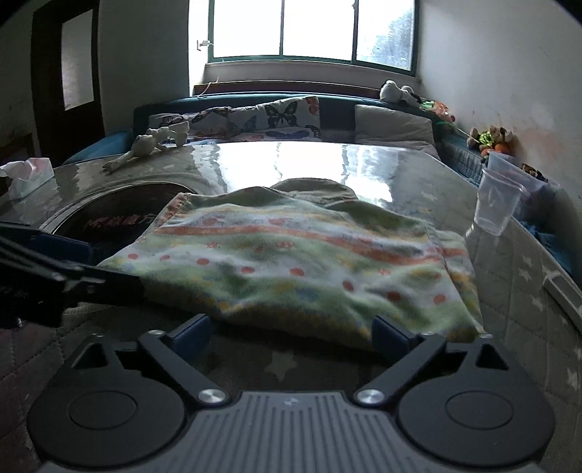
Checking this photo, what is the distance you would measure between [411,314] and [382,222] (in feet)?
0.405

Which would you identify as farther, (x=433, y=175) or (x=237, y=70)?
(x=237, y=70)

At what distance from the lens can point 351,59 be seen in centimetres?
210.4

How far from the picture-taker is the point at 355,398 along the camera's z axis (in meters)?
0.057

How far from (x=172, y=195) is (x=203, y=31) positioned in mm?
2358

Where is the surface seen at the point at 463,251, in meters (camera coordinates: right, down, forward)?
(0.178, -0.001, 0.238)

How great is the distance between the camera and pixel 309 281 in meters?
0.184

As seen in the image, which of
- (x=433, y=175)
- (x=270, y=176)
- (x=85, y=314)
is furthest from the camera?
(x=433, y=175)

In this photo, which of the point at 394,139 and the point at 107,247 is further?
the point at 394,139

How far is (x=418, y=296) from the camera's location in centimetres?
18.4

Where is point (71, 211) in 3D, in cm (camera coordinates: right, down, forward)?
(-34.1, -6.3, 31.5)

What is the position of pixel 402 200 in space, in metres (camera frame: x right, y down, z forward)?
(0.155, -0.072, 0.348)

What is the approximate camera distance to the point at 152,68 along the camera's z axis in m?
1.442

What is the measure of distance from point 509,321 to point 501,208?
0.542 feet

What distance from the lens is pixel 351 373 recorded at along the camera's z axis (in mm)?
155

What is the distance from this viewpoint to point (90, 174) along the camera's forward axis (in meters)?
0.450

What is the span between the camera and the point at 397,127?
1.607 meters

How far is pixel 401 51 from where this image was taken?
6.683ft

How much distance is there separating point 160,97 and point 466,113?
233.0cm

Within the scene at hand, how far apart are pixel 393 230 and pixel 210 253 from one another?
0.599ft

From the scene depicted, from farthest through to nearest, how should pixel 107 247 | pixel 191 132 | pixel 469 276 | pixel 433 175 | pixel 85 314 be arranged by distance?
pixel 191 132 > pixel 433 175 > pixel 107 247 > pixel 469 276 > pixel 85 314

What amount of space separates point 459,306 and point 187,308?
19.7cm

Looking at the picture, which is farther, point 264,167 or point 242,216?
point 264,167
